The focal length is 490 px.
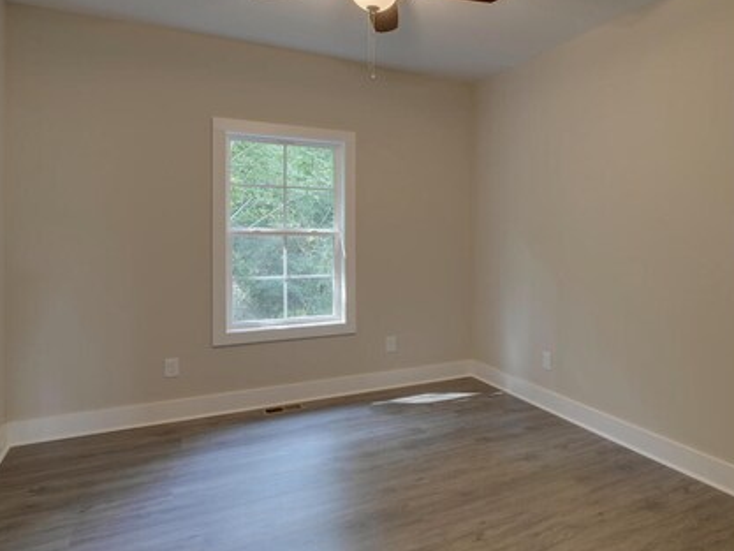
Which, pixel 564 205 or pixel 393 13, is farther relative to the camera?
pixel 564 205

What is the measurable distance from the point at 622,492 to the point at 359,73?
326 cm

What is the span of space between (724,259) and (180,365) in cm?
331

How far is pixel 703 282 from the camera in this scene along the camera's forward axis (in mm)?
2518

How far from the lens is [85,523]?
2268 millimetres

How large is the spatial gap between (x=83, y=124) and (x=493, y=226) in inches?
119

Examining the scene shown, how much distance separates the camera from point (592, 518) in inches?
88.2

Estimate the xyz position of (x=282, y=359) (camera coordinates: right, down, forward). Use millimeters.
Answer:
(-619, 615, 3732)

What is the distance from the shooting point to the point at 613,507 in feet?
7.62

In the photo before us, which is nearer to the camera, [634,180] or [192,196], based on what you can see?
[634,180]

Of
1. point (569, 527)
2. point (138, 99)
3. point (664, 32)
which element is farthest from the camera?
point (138, 99)

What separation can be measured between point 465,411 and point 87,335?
101 inches

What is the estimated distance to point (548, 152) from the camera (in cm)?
346

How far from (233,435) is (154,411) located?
0.62m

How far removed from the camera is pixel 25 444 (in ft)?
10.1

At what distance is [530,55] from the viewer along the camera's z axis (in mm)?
3468

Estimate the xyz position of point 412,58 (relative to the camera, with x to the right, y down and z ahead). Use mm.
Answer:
(352, -1649, 3621)

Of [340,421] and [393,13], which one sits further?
[340,421]

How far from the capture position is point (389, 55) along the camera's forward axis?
3562mm

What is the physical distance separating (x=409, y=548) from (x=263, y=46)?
3221 millimetres

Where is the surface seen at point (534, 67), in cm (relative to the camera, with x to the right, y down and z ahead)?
(125, -156, 353)

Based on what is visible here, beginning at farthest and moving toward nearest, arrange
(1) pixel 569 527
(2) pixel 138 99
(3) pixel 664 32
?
(2) pixel 138 99 → (3) pixel 664 32 → (1) pixel 569 527

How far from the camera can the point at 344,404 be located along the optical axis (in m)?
3.72
